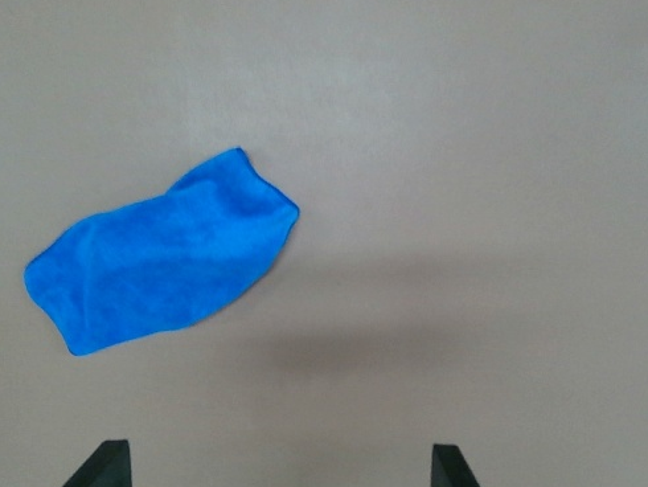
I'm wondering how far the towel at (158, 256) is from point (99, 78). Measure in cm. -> The segment joining point (99, 78) and the towel at (158, 256) has a length of 18.5 cm.
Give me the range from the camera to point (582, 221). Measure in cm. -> Point (582, 221) sits 53.4 cm from the camera.
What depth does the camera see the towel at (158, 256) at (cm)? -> The estimated depth of the towel at (158, 256) from the camera is 52.7 cm.
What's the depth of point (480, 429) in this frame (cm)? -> Seen from the camera, point (480, 429) lies at a depth of 56.3 cm.
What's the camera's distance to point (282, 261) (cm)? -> The depth at point (282, 261) is 53.9 cm.
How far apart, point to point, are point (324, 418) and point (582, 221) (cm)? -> The actual distance between point (324, 418) and point (582, 221) is close to 34.7 cm.
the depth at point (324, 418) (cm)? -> The image puts point (324, 418) at a depth of 56.1 cm.
